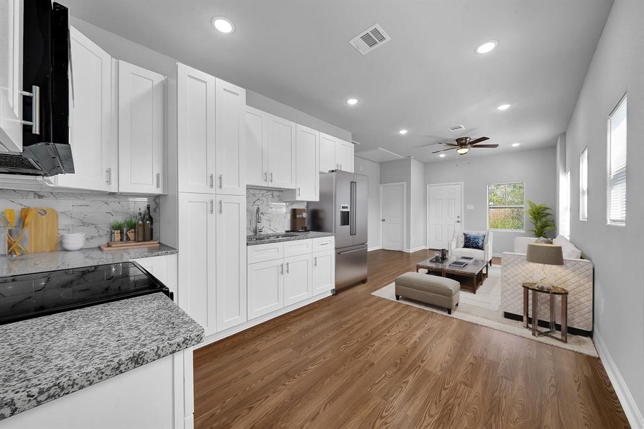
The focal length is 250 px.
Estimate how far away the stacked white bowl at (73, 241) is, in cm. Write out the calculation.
Edge pixels: (60, 241), (85, 241)
Real size ≈ 20.1 cm
Size in the image = 85 - 60 = 25 px
Depth = focal length * real size / size in the image = 250 * 20.1 / 25 = 201.0 cm
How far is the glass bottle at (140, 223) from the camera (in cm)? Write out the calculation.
Edge pixels: (139, 209), (139, 241)
Real size ≈ 30.0 cm
Size in the image = 241 - 209 = 32 px
Depth = focal length * real size / size in the image = 250 * 30.0 / 32 = 234.4 cm
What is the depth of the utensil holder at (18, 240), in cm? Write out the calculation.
Edge pixels: (16, 228), (16, 256)
Real size ≈ 21.1 cm
Size in the image = 256 - 228 = 28 px
Depth = focal length * real size / size in the image = 250 * 21.1 / 28 = 188.4 cm
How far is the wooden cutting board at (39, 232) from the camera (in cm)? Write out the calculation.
Edge pixels: (38, 206), (38, 253)
Real size ≈ 36.8 cm
Size in the image = 253 - 206 = 47 px
Depth = focal length * real size / size in the image = 250 * 36.8 / 47 = 195.7 cm
